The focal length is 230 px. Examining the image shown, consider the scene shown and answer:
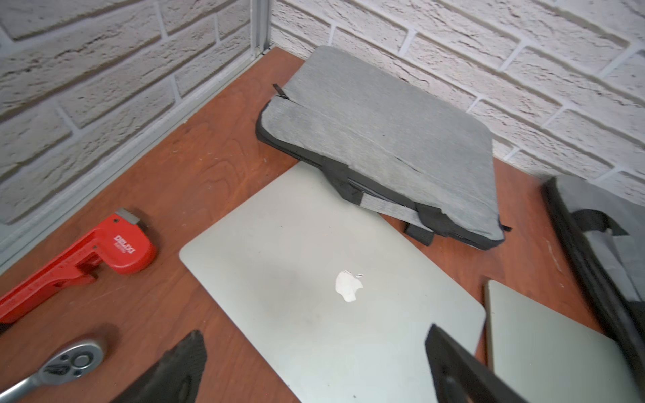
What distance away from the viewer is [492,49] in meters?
0.394

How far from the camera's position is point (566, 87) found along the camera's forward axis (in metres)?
0.392

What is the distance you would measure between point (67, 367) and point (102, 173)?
0.828ft

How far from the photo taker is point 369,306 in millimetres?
253

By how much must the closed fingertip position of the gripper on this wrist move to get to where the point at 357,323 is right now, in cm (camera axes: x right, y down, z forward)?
(4.2, 6.7, 14.7)

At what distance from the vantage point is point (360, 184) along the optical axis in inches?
12.10

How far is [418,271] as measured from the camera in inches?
11.42

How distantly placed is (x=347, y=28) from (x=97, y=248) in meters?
0.516

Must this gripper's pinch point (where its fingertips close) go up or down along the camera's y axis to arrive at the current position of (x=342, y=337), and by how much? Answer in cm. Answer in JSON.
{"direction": "down", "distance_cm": 7.6}

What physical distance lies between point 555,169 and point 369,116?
1.443 feet

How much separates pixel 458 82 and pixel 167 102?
0.537 metres

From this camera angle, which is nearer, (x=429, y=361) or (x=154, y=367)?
(x=154, y=367)

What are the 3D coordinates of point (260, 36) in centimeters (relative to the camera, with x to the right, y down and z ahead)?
(-12.8, -35.1, 49.8)

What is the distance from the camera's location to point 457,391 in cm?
7.7

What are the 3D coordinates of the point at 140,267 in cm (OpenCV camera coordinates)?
(-17.4, 5.6, 22.0)

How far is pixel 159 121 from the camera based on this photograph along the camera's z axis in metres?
0.376

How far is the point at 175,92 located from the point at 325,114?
0.262 metres

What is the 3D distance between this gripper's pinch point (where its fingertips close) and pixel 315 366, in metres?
0.152

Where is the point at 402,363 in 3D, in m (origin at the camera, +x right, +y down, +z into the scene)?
(0.088, 0.154, 0.235)

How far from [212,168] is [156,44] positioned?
0.186 meters

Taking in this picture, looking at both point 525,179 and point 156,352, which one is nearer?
point 156,352

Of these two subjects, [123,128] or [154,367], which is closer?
[154,367]

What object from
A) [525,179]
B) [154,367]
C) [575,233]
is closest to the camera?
[154,367]

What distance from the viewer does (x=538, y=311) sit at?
307mm

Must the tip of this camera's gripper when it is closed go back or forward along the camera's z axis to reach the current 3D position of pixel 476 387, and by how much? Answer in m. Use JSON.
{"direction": "back", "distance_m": 0.029}

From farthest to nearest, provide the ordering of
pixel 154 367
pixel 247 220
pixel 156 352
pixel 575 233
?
pixel 575 233
pixel 247 220
pixel 156 352
pixel 154 367

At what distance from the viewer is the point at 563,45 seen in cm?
36.2
